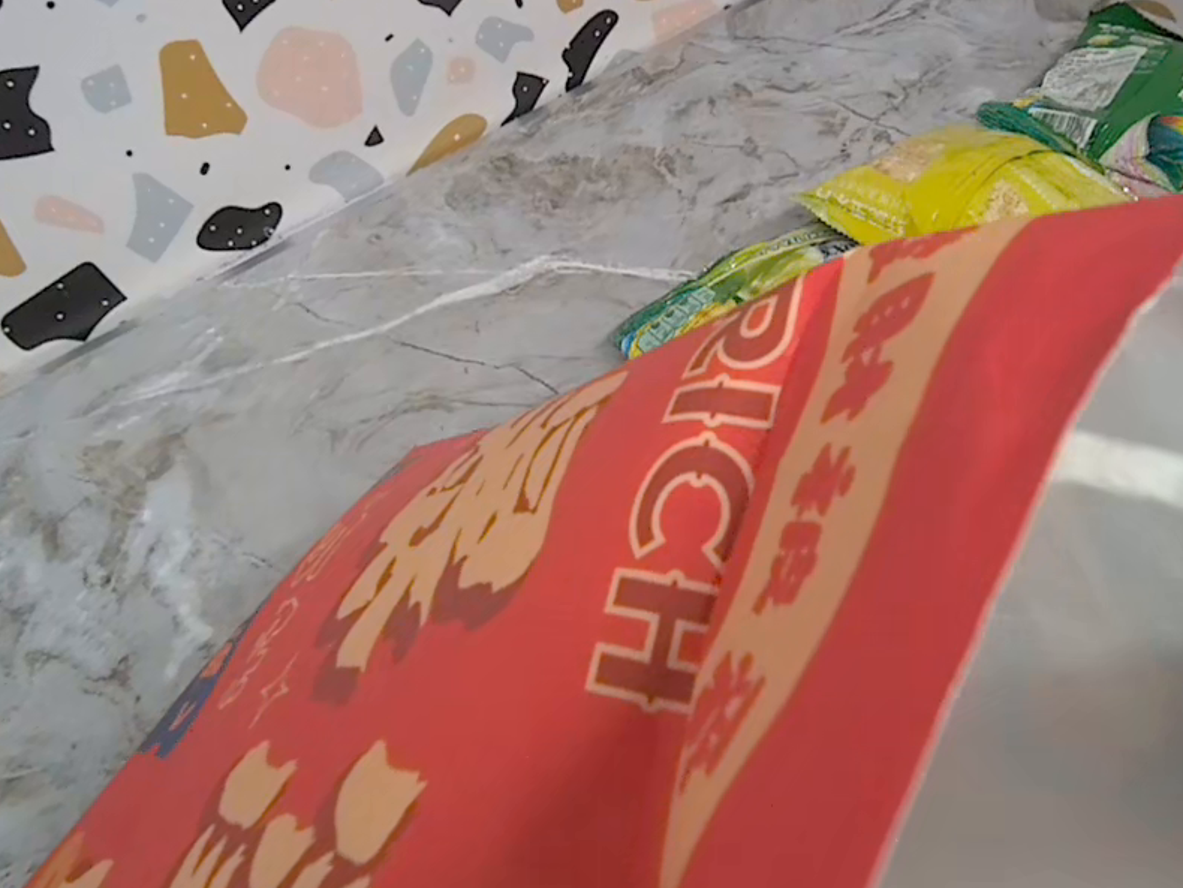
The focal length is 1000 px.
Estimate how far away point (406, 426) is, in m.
0.46
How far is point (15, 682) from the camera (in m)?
0.39
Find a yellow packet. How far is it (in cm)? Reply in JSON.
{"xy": [963, 177], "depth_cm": 45.7}
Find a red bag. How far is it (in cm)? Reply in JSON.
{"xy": [565, 725], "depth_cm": 12.0}
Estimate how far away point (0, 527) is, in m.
0.44
